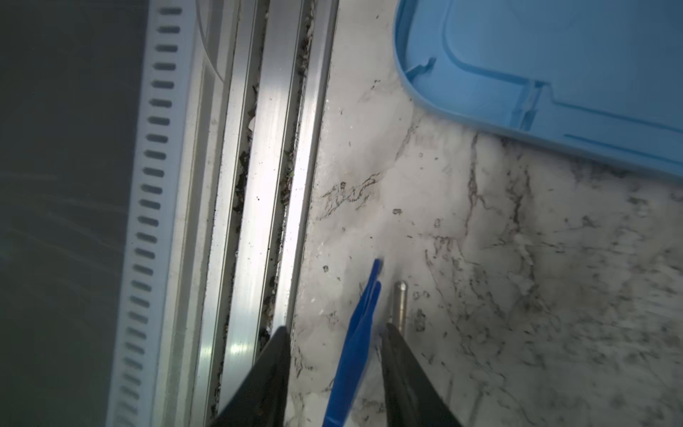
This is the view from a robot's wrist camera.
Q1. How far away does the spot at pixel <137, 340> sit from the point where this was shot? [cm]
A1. approx. 16.9 centimeters

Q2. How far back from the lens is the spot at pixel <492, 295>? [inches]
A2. approx. 4.7 inches

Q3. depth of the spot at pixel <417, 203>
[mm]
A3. approx. 126 millimeters

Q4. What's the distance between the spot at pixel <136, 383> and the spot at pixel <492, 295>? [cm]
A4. approx. 23.8 centimeters

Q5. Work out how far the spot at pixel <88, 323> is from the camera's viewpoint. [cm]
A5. approx. 17.8 centimeters

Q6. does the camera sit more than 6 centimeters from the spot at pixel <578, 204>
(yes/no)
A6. yes

